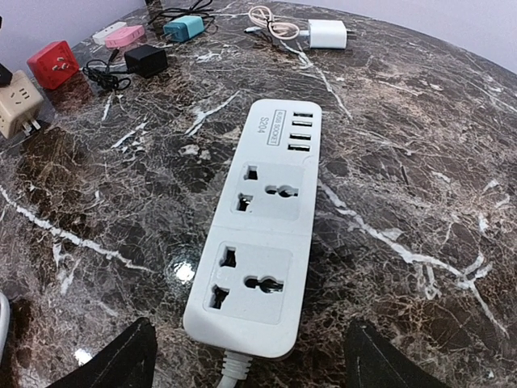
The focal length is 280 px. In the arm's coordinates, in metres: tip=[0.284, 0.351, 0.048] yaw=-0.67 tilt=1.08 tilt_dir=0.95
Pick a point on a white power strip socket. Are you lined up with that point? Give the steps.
White power strip socket: at (248, 287)
Where the gripper would land if lowered vertically: (254, 338)
Error right in the image ≈ -0.002 m
Error up in the image ≈ 0.022 m
Image right, in the arm's axes = (cos(yaw), sin(yaw)) = (cos(-0.67), sin(-0.67)) = (0.784, -0.621)
Image up, in the arm's axes = (-sin(yaw), cos(yaw)) = (0.621, 0.784)
Move = error right × image right + error up × image up = -0.002 × (0.784, -0.621) + 0.022 × (0.621, 0.784) = (0.012, 0.018) m
New position = tip + move = (0.284, 0.351) + (0.012, 0.018) = (0.296, 0.369) m
Length of the move = √(0.012² + 0.018²) = 0.022 m
Lined up (within 0.02 m)? 0.022 ≥ 0.02, so no
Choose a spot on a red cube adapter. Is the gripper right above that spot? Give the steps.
Red cube adapter: at (54, 64)
Where the gripper would land if lowered vertically: (254, 338)
Error right in the image ≈ -0.302 m
Error up in the image ≈ 0.333 m
Image right, in the arm's axes = (cos(yaw), sin(yaw)) = (cos(-0.67), sin(-0.67)) = (0.784, -0.621)
Image up, in the arm's axes = (-sin(yaw), cos(yaw)) = (0.621, 0.784)
Move = error right × image right + error up × image up = -0.302 × (0.784, -0.621) + 0.333 × (0.621, 0.784) = (-0.030, 0.449) m
New position = tip + move = (0.284, 0.351) + (-0.030, 0.449) = (0.254, 0.800) m
Length of the move = √((-0.030)² + 0.449²) = 0.450 m
Lined up (within 0.02 m)? 0.450 ≥ 0.02, so no
